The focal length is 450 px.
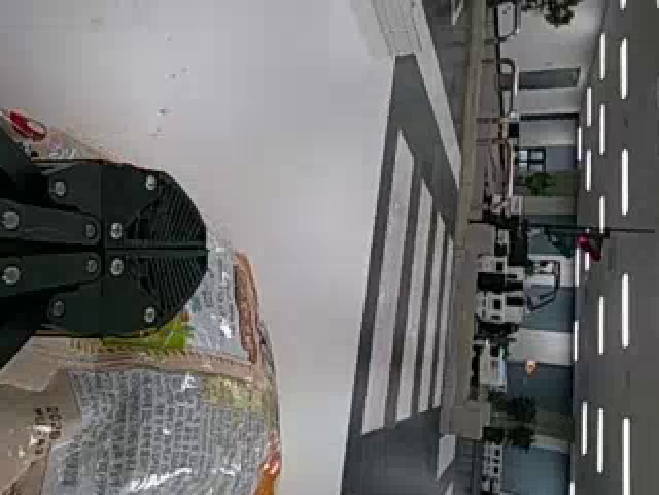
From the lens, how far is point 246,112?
0.328m

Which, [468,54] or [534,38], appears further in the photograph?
[534,38]

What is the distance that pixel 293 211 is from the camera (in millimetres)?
399

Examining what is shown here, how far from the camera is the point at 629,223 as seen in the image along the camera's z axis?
742.0 centimetres

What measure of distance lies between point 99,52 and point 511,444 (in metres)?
15.492

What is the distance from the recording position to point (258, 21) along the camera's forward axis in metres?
0.337

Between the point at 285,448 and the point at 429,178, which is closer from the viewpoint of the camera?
the point at 285,448

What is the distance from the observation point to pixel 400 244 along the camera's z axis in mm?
3645

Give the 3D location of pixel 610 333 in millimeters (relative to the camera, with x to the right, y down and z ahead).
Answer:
(5519, 1680, 8546)

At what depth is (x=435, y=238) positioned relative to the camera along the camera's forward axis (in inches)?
197.95

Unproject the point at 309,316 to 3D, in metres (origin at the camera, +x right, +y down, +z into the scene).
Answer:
(-0.019, 0.067, 0.438)

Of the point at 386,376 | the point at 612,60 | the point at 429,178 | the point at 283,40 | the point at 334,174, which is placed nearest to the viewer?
the point at 283,40

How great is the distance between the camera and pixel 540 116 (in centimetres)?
1448.1

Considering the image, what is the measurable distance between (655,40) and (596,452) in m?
8.033

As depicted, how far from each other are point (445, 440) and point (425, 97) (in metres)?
4.937

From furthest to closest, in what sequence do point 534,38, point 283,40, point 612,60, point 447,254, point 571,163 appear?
point 571,163 > point 534,38 > point 612,60 > point 447,254 > point 283,40

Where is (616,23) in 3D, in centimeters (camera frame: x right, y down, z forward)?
(598.8, -466.6, 901.9)

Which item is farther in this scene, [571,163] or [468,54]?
[571,163]

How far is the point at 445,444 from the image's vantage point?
6583mm

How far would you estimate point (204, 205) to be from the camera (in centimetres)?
29.2

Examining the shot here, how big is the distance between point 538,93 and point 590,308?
7104 millimetres

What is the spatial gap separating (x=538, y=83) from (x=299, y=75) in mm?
15145

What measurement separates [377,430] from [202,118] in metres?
3.386
